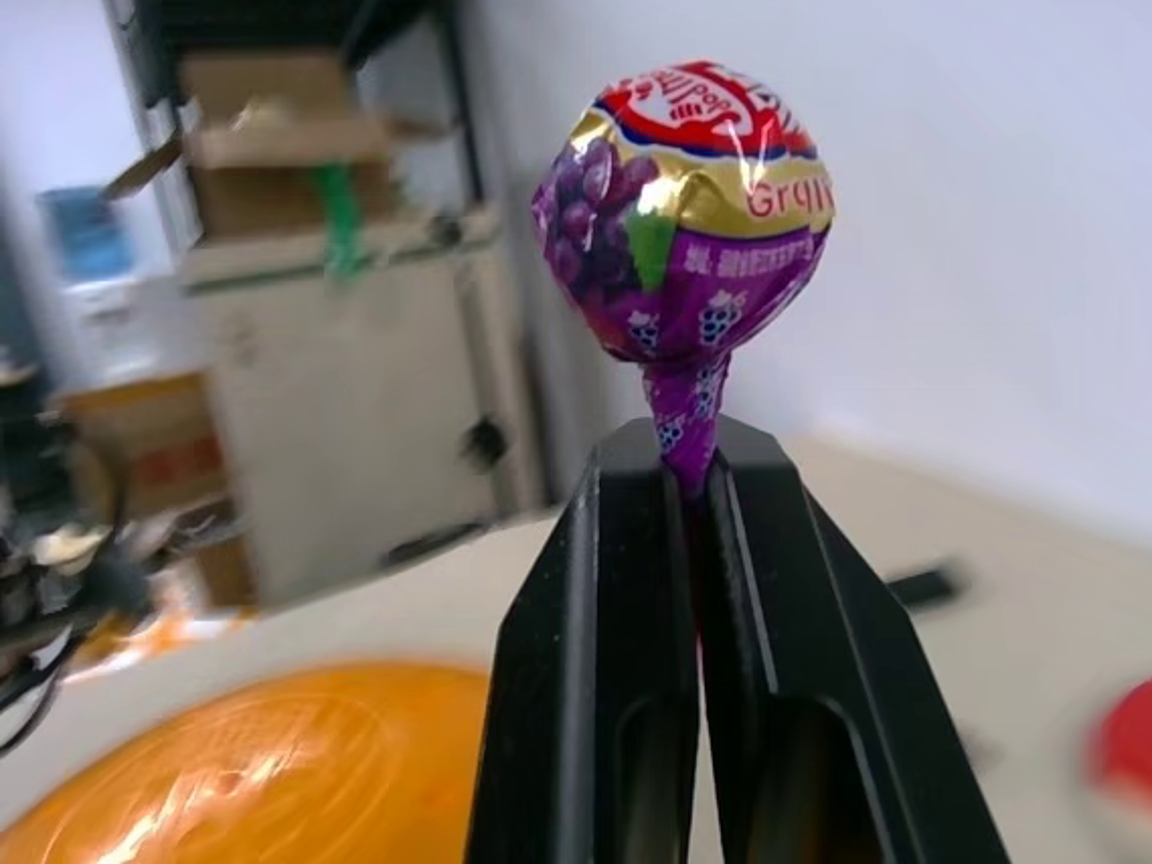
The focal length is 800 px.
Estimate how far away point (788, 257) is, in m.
0.076
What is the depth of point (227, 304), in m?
0.925
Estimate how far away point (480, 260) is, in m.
1.048
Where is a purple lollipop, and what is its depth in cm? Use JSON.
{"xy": [681, 227], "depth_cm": 7.1}
